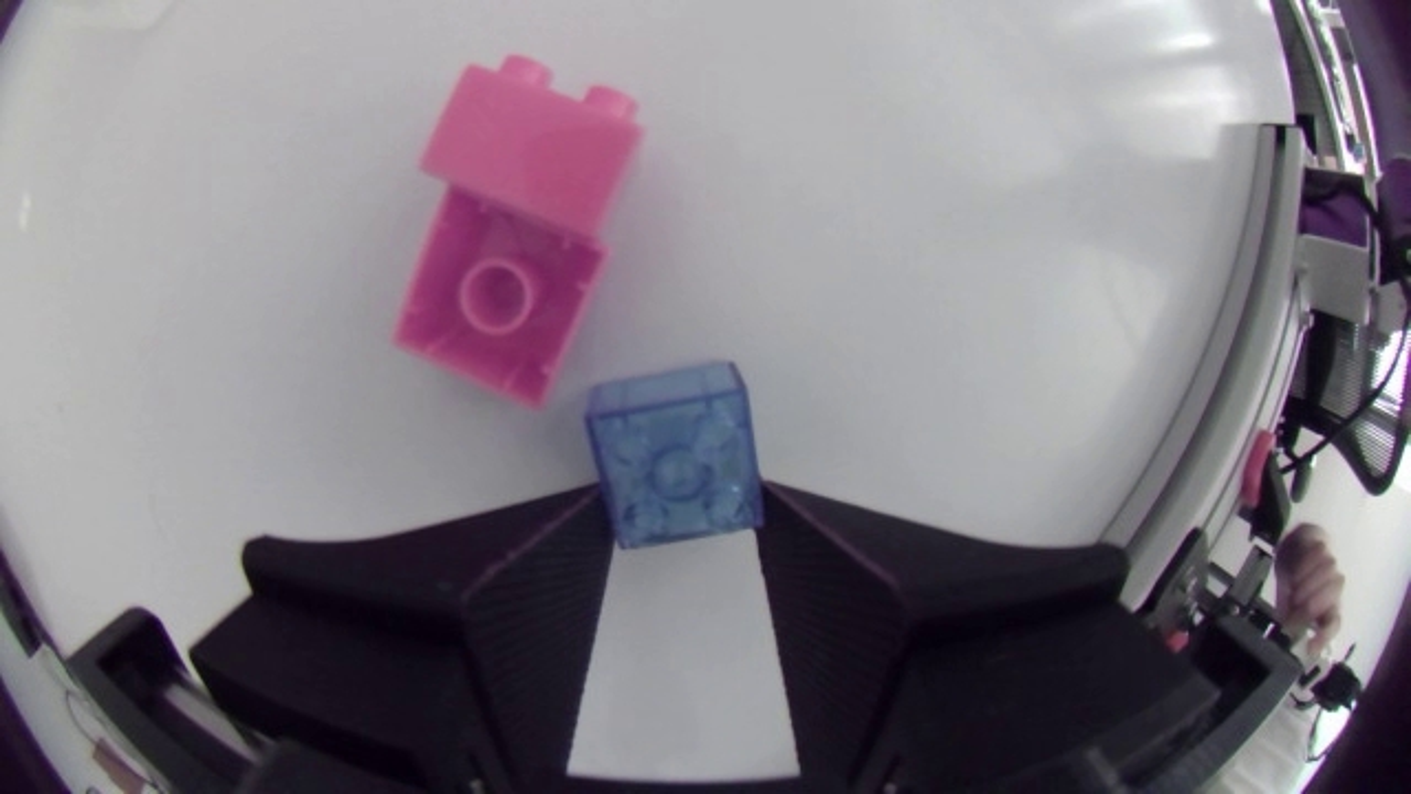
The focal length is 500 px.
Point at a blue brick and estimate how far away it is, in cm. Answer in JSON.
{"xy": [675, 453], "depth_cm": 9.5}
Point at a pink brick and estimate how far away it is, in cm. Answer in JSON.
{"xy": [512, 265], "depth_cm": 8.1}
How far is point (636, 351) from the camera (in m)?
0.11
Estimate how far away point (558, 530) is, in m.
0.07
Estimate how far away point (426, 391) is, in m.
0.10
